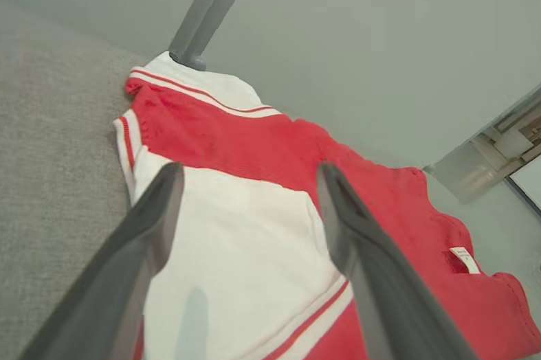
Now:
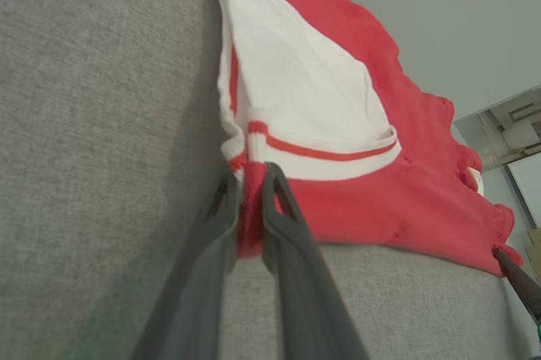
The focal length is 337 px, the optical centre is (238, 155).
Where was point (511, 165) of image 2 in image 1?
[514, 176]
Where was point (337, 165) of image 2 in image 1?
out of view
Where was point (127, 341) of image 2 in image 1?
out of view
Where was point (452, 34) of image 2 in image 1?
[409, 86]
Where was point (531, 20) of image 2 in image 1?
[478, 57]
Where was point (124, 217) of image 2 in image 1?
out of view
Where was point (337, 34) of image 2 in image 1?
[276, 173]
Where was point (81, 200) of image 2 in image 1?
out of view
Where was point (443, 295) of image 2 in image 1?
out of view
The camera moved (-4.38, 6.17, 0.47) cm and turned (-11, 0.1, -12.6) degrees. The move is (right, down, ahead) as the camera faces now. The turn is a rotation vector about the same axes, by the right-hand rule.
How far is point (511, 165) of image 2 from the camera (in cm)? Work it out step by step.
In image 1: (514, 176)
Lens distortion: too large to triangulate
Depth: about 323.1 cm
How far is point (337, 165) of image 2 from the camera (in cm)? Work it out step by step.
In image 1: out of view, so can't triangulate
Depth: about 16.2 cm
